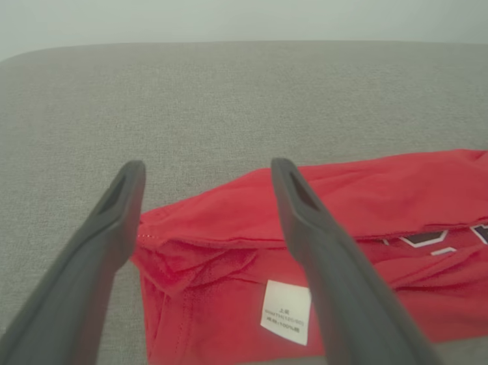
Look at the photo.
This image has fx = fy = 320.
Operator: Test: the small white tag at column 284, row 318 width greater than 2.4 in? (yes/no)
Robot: No.
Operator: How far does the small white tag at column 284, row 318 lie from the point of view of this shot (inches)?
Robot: 6.9 in.
